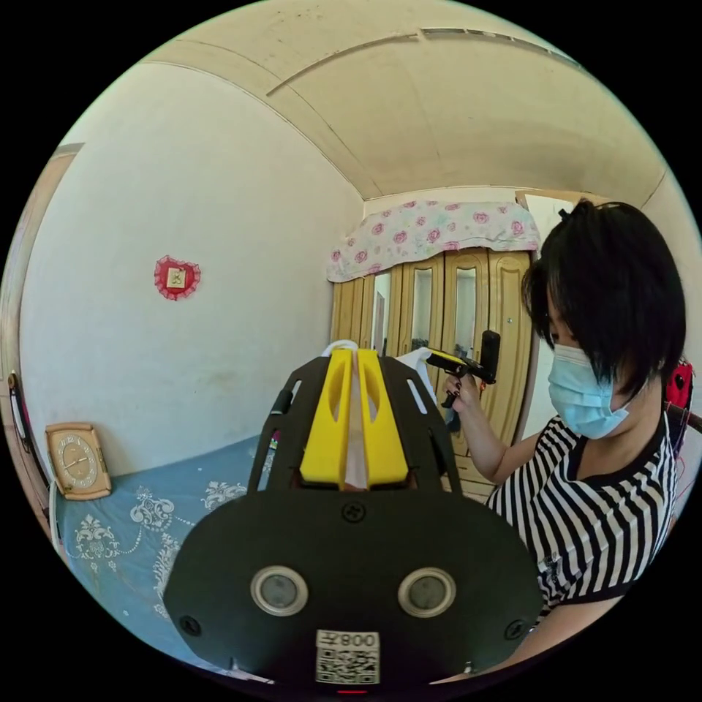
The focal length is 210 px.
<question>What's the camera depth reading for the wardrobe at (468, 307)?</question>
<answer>Around 4.9 ft.</answer>
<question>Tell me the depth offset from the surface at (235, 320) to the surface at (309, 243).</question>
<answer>Around 1.5 ft.</answer>
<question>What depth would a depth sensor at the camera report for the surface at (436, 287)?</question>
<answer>Around 5.3 ft.</answer>
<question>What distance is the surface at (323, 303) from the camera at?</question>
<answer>Around 6.6 ft.</answer>
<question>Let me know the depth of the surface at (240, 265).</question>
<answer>Around 4.0 ft.</answer>
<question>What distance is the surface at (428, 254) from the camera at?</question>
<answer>Around 5.0 ft.</answer>
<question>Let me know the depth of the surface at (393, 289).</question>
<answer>Around 5.9 ft.</answer>
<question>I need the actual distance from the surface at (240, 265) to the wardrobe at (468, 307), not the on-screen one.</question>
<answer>Around 5.8 ft.</answer>
